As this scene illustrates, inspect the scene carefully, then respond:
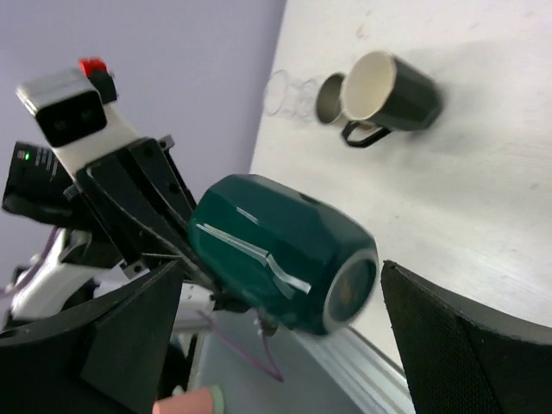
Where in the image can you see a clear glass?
(288, 94)

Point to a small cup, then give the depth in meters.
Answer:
[330, 97], 0.519 meters

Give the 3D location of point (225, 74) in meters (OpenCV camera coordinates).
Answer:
(-0.140, -0.337, 0.826)

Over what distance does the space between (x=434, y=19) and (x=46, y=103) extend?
0.47m

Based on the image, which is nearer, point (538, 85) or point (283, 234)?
point (283, 234)

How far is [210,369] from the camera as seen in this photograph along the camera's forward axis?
3.197 ft

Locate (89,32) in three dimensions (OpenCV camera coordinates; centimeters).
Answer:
(-38.5, -35.8, 66.5)

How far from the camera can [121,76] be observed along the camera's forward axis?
0.72 m

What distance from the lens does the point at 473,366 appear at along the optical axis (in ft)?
0.24

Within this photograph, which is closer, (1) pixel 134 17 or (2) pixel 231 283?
(2) pixel 231 283

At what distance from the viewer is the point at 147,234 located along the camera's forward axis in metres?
0.23

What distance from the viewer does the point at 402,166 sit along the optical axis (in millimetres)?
479

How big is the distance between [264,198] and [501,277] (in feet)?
1.00

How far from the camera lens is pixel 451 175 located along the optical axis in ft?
1.37

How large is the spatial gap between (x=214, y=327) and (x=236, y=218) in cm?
85.7

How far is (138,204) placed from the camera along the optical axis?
0.752 ft

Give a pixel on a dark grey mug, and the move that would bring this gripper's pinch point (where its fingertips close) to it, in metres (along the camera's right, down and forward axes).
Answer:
(392, 86), offset (0.121, -0.155, 0.217)

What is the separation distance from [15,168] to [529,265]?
483 millimetres

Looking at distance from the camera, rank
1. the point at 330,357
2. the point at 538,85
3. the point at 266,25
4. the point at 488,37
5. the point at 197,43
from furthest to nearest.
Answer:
the point at 266,25 > the point at 197,43 > the point at 330,357 > the point at 488,37 > the point at 538,85

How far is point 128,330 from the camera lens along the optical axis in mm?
97
